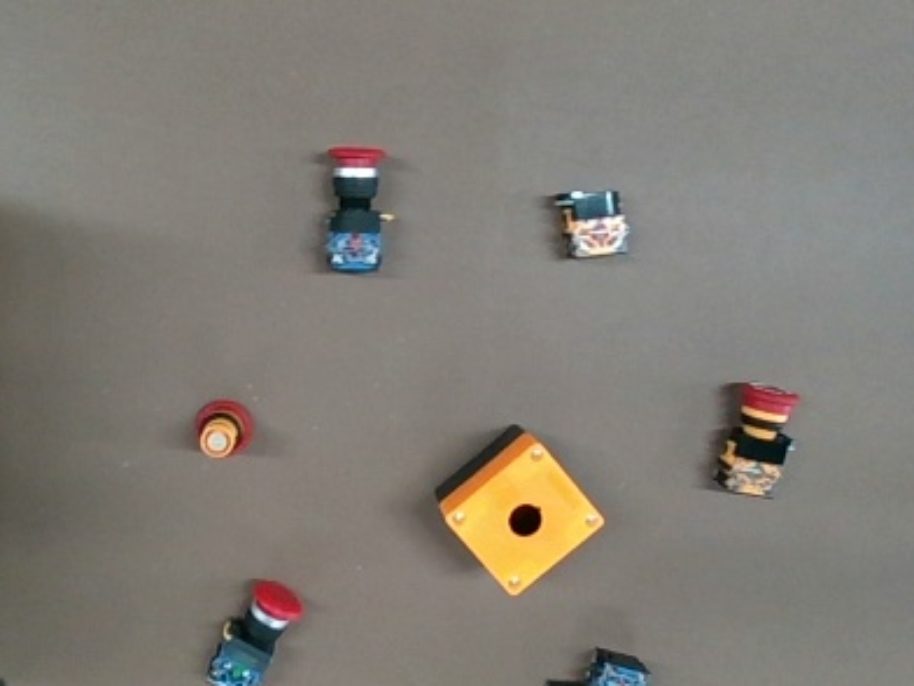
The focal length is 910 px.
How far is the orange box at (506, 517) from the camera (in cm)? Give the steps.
Physical size: about 7.9 cm
Edge pixels: (469, 550), (563, 470)
Apparent size = sqrt((563 - 469)^2 + (550 - 470)^2) = 123 px
Depth = focal length * physical size / apparent size = 910 * 7.9 / 123 = 58.4 cm
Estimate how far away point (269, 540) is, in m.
0.64
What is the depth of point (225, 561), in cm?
64.0
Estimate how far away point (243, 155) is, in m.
0.59
